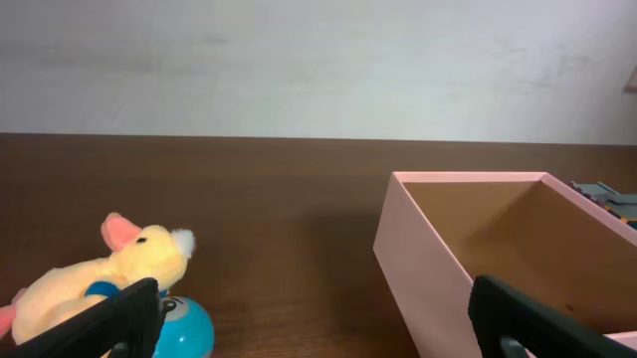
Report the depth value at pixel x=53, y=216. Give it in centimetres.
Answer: In this image, the depth of pixel x=53, y=216 is roughly 37.3cm.
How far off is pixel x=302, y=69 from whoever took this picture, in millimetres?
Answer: The estimated depth of pixel x=302, y=69 from the camera is 574mm.
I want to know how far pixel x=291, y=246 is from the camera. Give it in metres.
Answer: The z-distance from the camera to pixel x=291, y=246 is 0.369m.
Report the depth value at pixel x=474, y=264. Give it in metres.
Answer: Pixel x=474, y=264 is at a depth of 0.368m.
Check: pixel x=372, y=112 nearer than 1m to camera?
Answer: Yep.
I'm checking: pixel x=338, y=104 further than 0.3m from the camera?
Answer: Yep.
